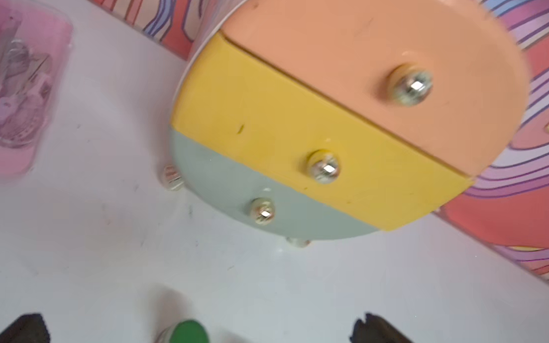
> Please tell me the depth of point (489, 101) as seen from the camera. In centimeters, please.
23.6 cm.
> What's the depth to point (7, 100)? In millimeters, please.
245 mm.
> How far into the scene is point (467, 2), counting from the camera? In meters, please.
0.196 m.
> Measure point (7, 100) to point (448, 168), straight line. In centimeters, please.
35.9 cm.
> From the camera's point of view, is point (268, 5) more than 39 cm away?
No.
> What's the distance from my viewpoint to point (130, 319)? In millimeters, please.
247 mm.
